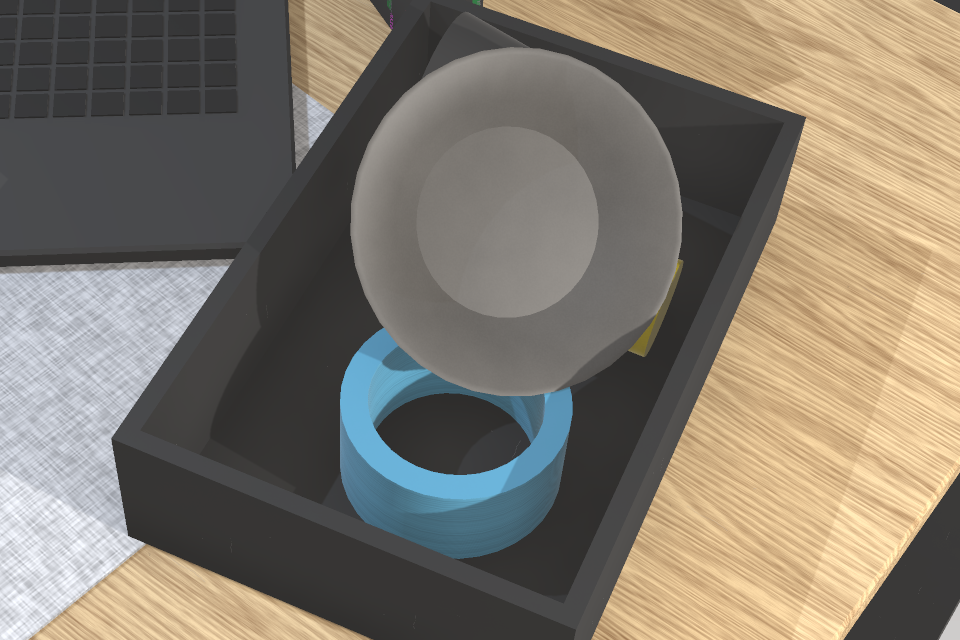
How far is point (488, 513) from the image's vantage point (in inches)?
29.65

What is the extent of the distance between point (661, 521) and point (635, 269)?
0.113 metres

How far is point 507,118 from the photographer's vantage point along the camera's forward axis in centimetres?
77.8

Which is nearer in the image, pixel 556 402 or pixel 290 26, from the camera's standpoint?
pixel 556 402

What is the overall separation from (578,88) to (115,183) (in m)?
0.250

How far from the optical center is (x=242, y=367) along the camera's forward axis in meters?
0.816

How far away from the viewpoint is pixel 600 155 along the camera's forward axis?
78.8 cm

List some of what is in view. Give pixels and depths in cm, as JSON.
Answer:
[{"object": "plate", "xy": [516, 221], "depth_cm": 78.4}]

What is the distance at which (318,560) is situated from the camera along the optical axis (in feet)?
2.374

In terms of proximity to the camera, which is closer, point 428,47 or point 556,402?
point 556,402

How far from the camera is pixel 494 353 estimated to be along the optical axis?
0.776 meters

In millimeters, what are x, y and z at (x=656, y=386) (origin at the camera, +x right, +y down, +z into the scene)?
(82, 31, 842)

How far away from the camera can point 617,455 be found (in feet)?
2.679

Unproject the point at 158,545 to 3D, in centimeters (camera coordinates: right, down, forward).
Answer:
(-13.8, 9.7, 77.3)

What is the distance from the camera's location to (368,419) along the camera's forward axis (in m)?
0.762

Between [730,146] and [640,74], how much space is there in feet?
0.187

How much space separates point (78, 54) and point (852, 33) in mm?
423
